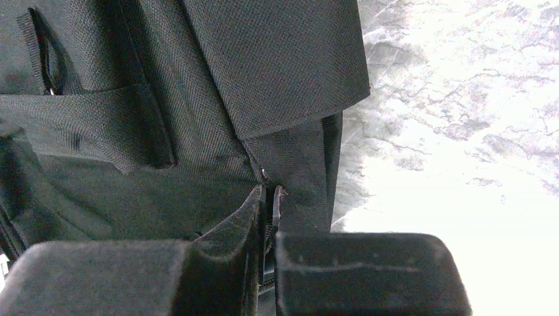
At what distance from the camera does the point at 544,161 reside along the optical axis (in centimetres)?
13.9

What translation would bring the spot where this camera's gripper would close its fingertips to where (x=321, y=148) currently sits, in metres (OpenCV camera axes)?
(0.025, -0.023, 0.001)

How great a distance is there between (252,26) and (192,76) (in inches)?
1.42

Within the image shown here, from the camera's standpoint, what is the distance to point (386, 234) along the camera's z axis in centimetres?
3.5

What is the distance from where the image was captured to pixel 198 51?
12.5 cm

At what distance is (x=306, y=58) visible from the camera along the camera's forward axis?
0.386 ft

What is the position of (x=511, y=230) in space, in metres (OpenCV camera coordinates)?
(0.127, 0.041, 0.158)

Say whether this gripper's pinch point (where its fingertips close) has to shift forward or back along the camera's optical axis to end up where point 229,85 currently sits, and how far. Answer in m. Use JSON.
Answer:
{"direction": "back", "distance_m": 0.026}

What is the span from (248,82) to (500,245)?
16.8 cm

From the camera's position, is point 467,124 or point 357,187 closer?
point 467,124

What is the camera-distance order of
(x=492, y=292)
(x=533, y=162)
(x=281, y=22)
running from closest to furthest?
(x=281, y=22)
(x=533, y=162)
(x=492, y=292)

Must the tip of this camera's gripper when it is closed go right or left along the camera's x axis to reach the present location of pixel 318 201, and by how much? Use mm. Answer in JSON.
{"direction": "right", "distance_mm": 25}

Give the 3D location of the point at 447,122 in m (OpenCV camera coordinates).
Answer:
(0.086, -0.018, 0.150)

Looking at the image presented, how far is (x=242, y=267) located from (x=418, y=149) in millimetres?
132

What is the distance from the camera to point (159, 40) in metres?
0.128

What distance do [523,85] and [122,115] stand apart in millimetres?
188

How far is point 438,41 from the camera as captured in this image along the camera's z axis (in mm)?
138

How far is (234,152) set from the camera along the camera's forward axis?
0.144 metres

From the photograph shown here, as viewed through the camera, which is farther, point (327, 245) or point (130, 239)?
point (130, 239)

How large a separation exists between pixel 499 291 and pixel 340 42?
0.588ft

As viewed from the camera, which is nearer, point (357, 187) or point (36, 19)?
point (36, 19)

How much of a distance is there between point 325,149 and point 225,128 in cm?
5.7

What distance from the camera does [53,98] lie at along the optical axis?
0.412 feet

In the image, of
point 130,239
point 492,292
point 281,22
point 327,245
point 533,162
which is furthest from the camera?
point 130,239

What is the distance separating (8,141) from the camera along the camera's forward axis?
24.8 centimetres

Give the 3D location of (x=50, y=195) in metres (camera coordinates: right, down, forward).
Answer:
(-0.214, 0.035, 0.258)

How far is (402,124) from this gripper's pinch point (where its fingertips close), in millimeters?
81
